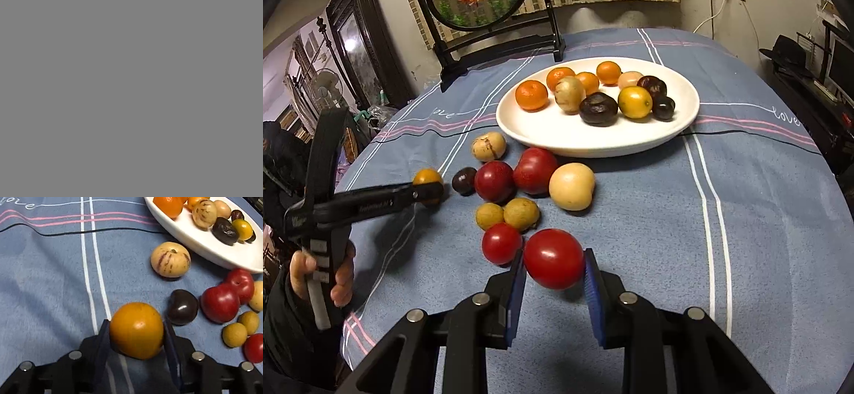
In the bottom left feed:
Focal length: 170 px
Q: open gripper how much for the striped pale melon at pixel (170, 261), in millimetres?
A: Best guess: 40 millimetres.
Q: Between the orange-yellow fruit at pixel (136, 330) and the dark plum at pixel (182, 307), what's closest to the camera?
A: The orange-yellow fruit is nearer.
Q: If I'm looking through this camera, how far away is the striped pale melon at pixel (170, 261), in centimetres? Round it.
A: Around 15 centimetres.
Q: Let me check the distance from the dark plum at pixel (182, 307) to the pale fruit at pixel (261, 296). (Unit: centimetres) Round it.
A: Roughly 11 centimetres in a straight line.
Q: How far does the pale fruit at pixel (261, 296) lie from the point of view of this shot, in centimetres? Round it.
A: That's 16 centimetres.
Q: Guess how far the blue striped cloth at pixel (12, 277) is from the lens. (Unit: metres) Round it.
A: Its depth is about 0.12 metres.
